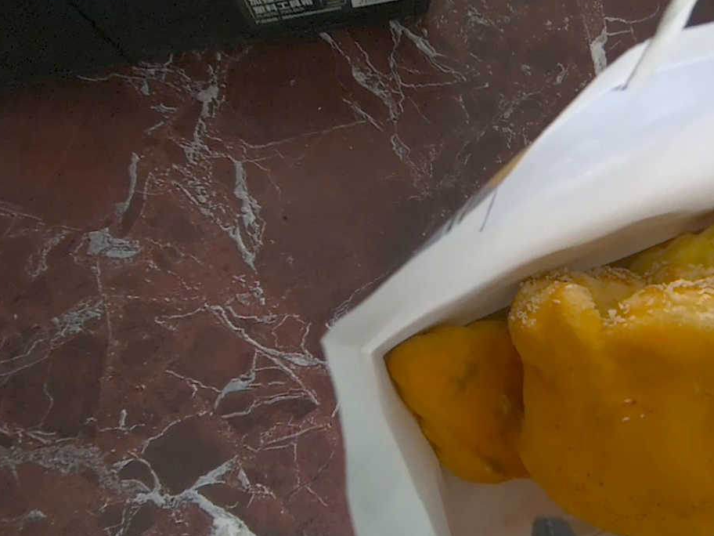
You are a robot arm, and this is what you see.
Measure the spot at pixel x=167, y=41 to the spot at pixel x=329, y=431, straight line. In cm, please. 25.0cm
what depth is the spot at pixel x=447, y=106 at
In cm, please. 35.8cm
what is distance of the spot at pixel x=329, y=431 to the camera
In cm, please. 34.3cm
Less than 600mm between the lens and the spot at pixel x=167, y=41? yes
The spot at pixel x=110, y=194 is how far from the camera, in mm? 375mm
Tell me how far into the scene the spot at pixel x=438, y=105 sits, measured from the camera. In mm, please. 358mm
